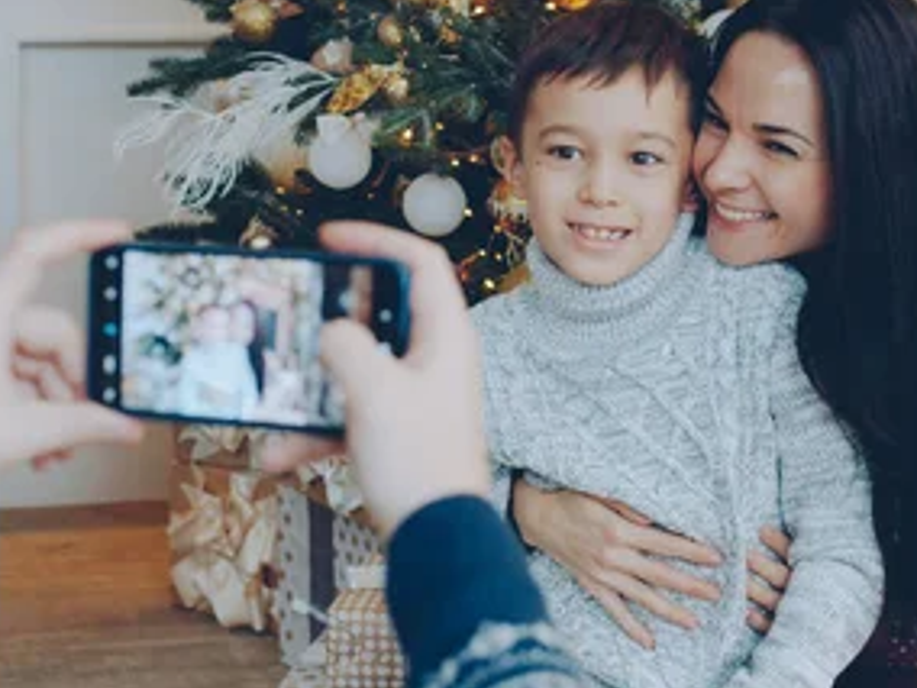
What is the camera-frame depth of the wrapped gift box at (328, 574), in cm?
274.8
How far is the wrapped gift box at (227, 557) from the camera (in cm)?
294.9
